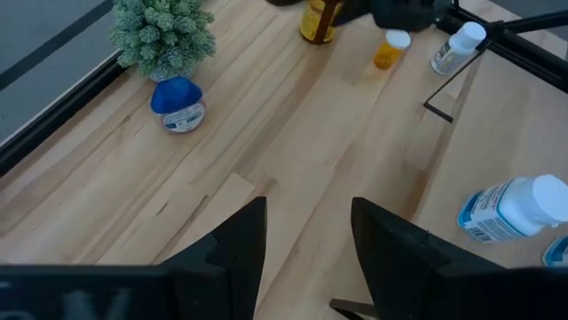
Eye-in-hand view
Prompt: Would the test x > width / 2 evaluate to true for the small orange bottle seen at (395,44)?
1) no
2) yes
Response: 2

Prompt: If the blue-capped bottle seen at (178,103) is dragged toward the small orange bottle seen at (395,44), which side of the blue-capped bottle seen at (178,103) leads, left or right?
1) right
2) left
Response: 1

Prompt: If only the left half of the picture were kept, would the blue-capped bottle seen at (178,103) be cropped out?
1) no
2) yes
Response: 1

